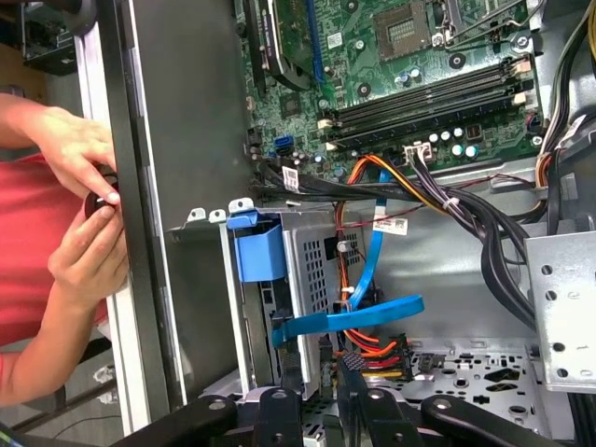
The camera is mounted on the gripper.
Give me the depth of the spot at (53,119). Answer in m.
0.484 m

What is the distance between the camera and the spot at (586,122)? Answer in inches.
7.5 in

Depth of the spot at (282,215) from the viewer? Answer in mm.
217 mm

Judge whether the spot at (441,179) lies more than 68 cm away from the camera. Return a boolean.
False

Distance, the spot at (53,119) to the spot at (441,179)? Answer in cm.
48.7 cm

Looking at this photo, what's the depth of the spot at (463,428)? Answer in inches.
3.9 in

